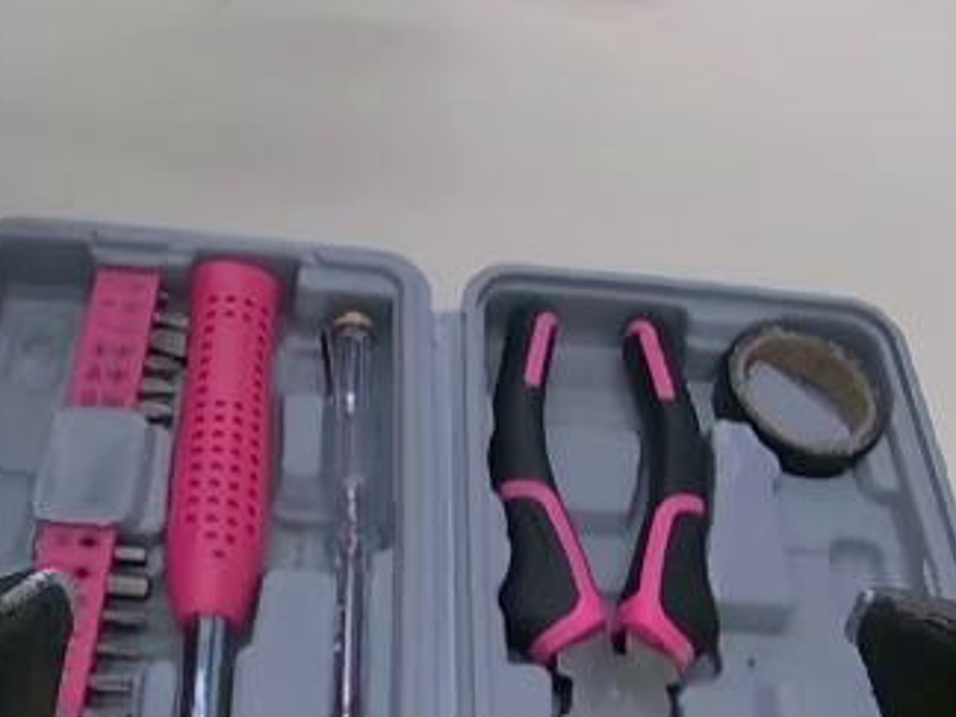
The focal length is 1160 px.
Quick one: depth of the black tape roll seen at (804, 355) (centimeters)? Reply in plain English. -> The depth of the black tape roll seen at (804, 355) is 31.0 centimeters.
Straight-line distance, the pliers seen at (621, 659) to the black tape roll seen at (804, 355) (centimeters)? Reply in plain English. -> The Euclidean distance from the pliers seen at (621, 659) to the black tape roll seen at (804, 355) measures 11.3 centimeters.
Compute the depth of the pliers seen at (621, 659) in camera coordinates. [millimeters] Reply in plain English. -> In camera coordinates, the pliers seen at (621, 659) has a depth of 252 millimeters.
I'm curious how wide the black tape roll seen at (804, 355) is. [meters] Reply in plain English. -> The black tape roll seen at (804, 355) is roughly 0.043 meters across.
